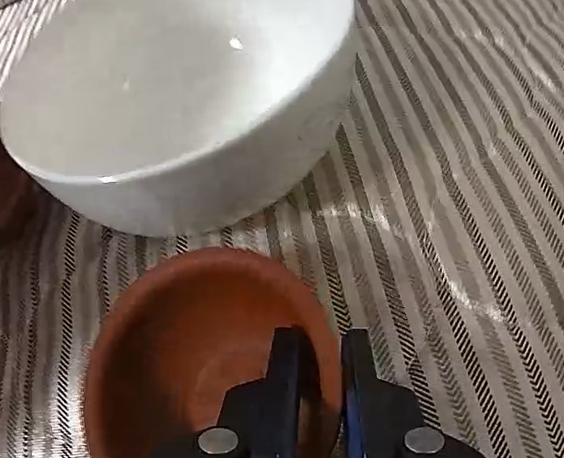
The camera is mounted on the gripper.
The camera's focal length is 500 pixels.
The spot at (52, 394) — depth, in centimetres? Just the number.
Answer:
15.1
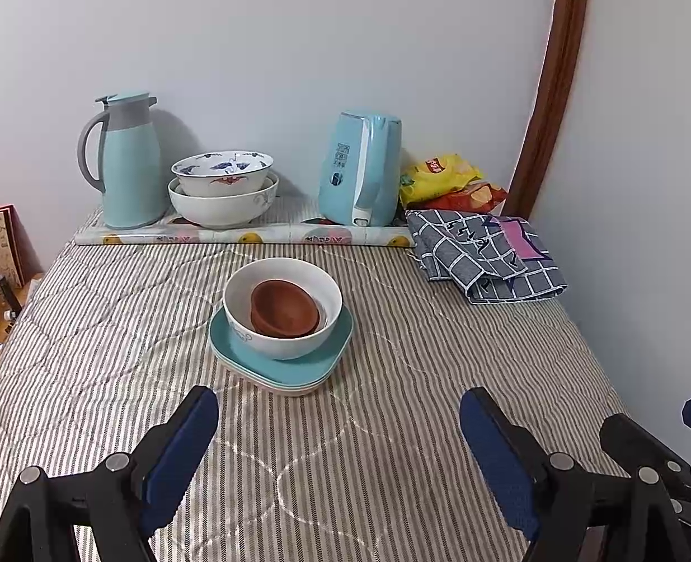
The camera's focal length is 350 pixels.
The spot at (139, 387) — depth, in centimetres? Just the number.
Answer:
31.2
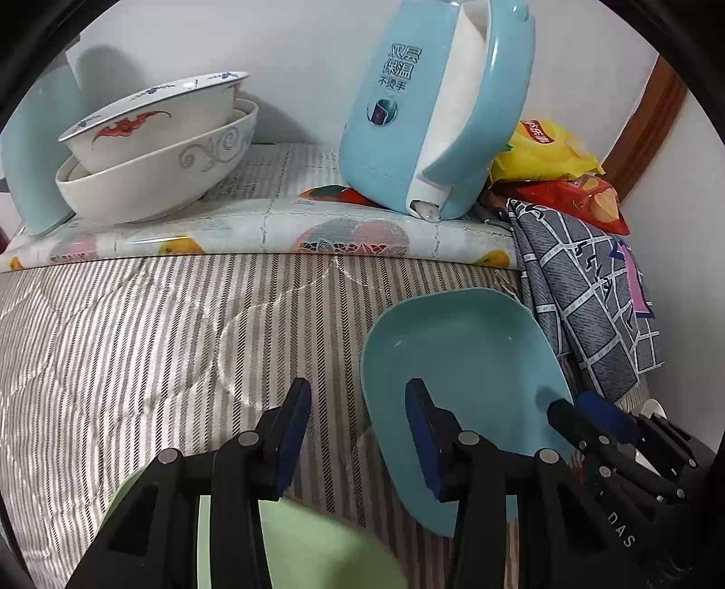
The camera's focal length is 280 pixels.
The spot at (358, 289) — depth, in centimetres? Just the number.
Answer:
19.3
